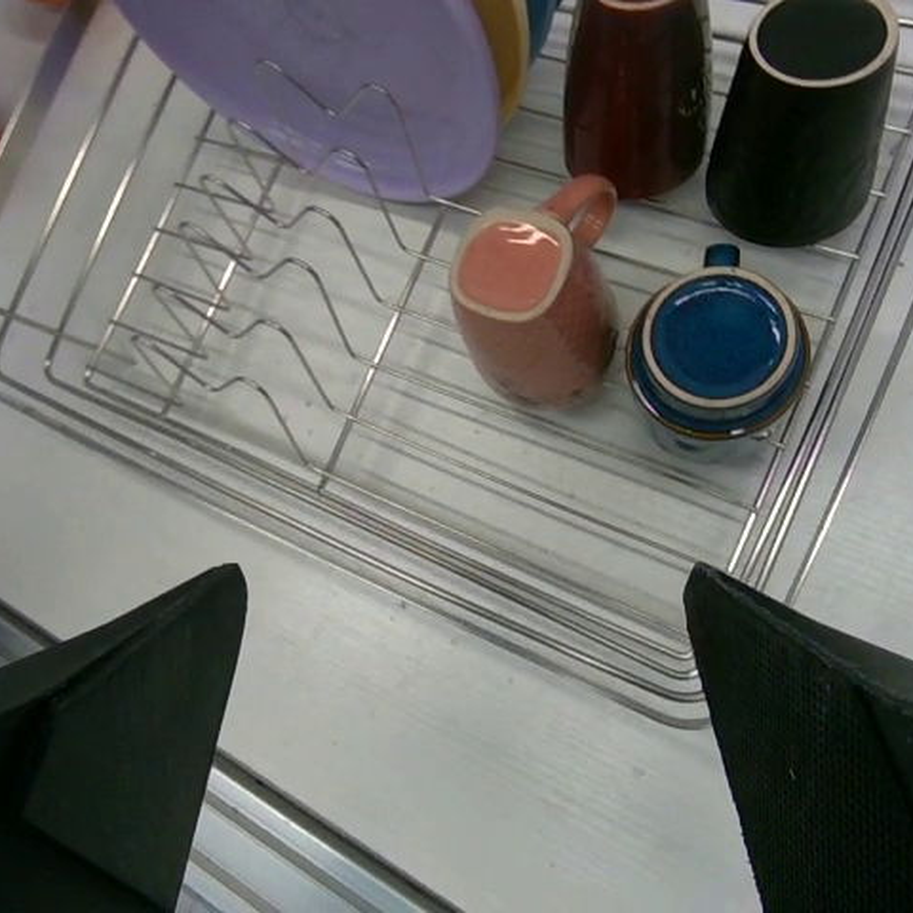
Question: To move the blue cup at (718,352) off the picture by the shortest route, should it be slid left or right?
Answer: right

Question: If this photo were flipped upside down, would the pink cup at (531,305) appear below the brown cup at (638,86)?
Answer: no

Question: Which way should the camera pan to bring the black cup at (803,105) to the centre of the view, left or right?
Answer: right

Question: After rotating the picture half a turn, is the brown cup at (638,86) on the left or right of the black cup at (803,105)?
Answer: right

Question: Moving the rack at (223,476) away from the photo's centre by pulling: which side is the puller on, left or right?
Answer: left

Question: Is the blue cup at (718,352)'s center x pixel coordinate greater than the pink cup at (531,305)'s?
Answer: yes

